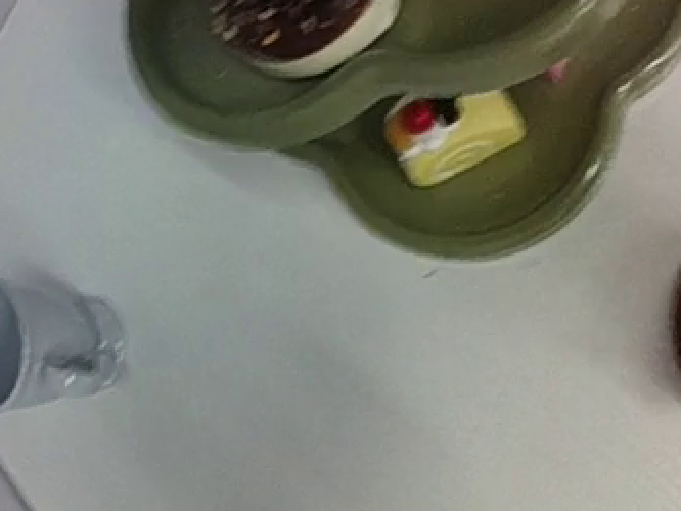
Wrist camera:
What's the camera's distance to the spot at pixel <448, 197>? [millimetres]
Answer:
about 352 mm
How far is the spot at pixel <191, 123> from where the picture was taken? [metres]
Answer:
about 0.255 m
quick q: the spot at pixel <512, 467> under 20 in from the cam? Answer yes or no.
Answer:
yes
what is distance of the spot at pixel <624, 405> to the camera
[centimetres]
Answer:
about 31.1 cm
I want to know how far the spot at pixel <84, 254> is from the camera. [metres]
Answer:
about 0.460 m
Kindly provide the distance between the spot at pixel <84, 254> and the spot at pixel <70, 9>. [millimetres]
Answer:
about 200 mm
